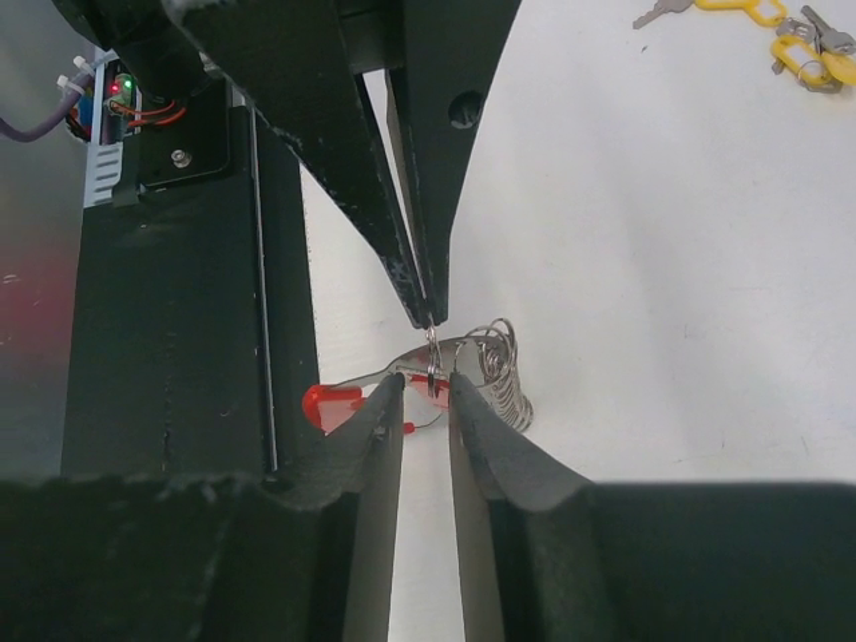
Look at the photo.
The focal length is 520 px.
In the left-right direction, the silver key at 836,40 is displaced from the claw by 29 cm to the right.
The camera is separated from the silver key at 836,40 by 37 cm.
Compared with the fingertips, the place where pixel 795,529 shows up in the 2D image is lower.
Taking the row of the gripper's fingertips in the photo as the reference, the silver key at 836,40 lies above it.
